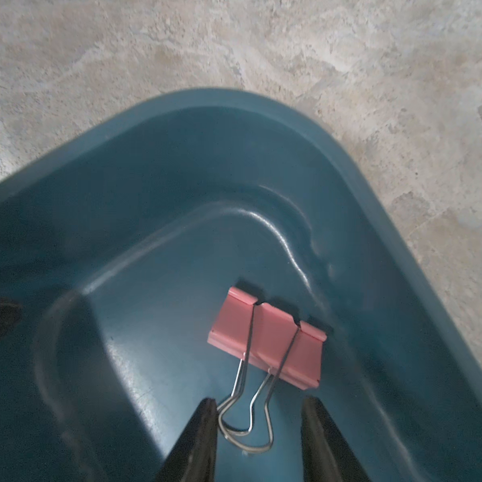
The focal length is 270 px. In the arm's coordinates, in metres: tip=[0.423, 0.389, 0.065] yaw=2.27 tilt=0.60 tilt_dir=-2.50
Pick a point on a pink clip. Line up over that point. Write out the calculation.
Pink clip: at (274, 327)
Going straight down, the gripper lands at: (257, 378)
Offset right in the image ~ 0.008 m
Offset up in the image ~ 0.023 m
Image right, in the arm's axes = (cos(yaw), sin(yaw)) = (cos(2.27), sin(2.27)) = (-0.644, 0.765)
Image up, in the arm's axes = (-sin(yaw), cos(yaw)) = (-0.765, -0.644)
Move = offset right * image right + offset up * image up = 0.008 * (-0.644, 0.765) + 0.023 * (-0.765, -0.644) = (-0.023, -0.009) m
New position = tip + move = (0.423, 0.389) + (-0.023, -0.009) = (0.400, 0.380) m
Distance to move = sqrt((-0.023)**2 + (-0.009)**2) = 0.025 m
Lined up before the move (within 0.02 m)? 0.025 >= 0.02, so no
